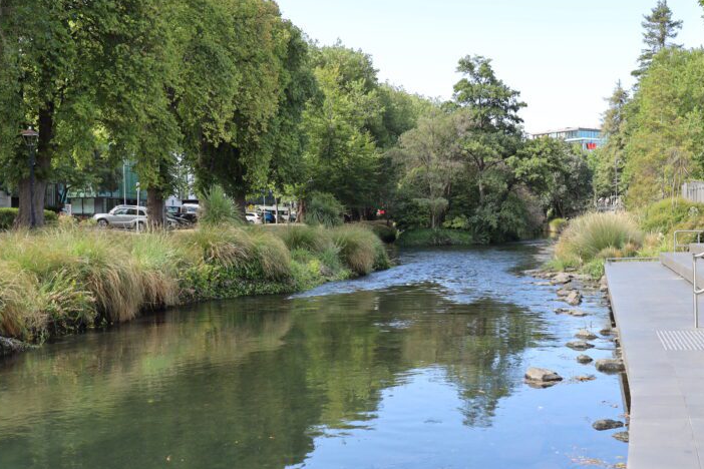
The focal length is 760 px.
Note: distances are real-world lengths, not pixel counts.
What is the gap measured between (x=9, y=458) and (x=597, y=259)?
2196cm

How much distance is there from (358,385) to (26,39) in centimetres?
1305

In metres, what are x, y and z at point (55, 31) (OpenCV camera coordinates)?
(-7.17, -4.92, 18.75)

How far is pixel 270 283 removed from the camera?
21.2 m

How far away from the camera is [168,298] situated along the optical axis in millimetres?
17458

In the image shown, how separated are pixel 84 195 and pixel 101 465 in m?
65.1

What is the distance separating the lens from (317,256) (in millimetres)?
25611

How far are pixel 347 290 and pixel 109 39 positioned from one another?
9.32 metres

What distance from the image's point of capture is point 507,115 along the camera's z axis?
5301 centimetres

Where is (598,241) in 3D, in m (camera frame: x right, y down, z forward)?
(8.82, 0.23, 26.76)

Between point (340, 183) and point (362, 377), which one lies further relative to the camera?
point (340, 183)

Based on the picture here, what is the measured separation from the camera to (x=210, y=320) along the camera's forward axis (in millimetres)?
15694

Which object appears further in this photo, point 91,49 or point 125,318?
point 91,49

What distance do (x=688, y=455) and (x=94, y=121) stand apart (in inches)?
783

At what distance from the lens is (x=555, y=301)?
17696 millimetres

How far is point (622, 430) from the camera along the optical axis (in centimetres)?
690

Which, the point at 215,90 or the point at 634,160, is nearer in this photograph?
the point at 215,90

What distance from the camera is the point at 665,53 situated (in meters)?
65.8

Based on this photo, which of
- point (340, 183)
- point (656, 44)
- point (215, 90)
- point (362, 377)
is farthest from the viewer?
point (656, 44)

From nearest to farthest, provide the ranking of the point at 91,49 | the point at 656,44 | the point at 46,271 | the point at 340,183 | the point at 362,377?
the point at 362,377, the point at 46,271, the point at 91,49, the point at 340,183, the point at 656,44

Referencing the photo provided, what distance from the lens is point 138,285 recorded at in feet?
51.7

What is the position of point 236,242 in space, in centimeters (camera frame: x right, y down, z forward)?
(-316, 21, 2095)

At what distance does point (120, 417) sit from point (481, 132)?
4602 cm
